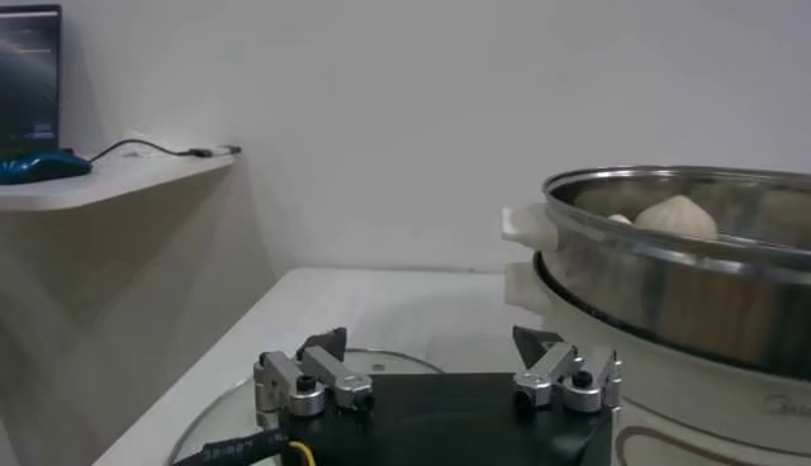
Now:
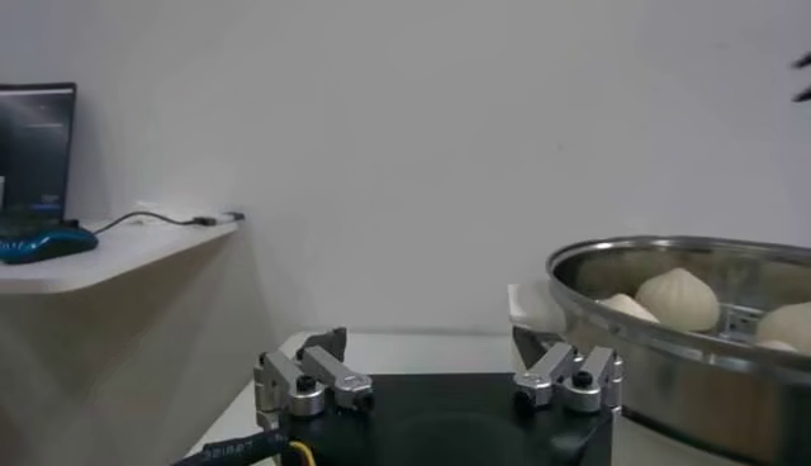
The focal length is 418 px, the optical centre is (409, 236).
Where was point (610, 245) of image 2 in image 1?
[610, 174]
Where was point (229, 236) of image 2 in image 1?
[226, 169]
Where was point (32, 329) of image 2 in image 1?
[36, 262]
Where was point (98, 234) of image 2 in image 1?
[93, 162]
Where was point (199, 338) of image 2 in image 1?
[199, 273]
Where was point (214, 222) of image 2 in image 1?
[210, 154]
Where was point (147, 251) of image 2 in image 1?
[141, 176]
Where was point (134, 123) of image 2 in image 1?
[124, 49]
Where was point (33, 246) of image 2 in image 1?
[24, 166]
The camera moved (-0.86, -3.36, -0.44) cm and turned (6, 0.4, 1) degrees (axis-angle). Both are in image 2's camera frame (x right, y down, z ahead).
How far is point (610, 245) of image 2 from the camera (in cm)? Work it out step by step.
Match in image 1: (610, 174)
Lens distortion: small
With the camera's turn undone = (610, 174) rotated by (-6, -0.4, -1) degrees = (604, 215)
Shift in y = 215 - 245 = -30 px
Pixels from centre = 215 - 236 = -21 px
Depth = (focal length * move down - pixels from centre * move ahead) / shift = (418 * (-3.36) - (-21) * (-0.44)) / (-30) = (-1404.48 - 9.24) / (-30) = -1413.72 / (-30) = 47.1 cm
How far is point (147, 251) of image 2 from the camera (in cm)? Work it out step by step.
Match in image 1: (141, 176)
Lens distortion: small
With the camera's turn undone = (141, 176) rotated by (-6, -0.4, -1) degrees = (139, 225)
Shift in y = 225 - 251 = -26 px
Pixels from centre = 225 - 236 = -11 px
Depth = (focal length * move down - pixels from centre * move ahead) / shift = (418 * (-3.36) - (-11) * (-0.44)) / (-26) = (-1404.48 - 4.84) / (-26) = -1409.32 / (-26) = 54.2 cm
